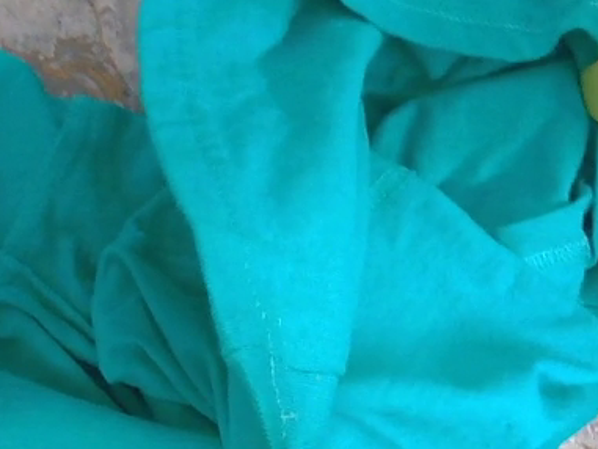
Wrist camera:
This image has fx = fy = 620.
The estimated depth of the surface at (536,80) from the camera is 21.6 cm.
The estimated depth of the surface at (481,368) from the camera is 17.4 cm.
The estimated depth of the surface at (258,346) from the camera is 11.0 cm.
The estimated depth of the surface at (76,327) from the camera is 18.7 cm.
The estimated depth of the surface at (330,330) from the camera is 12.4 cm.
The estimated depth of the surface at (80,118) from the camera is 20.7 cm.
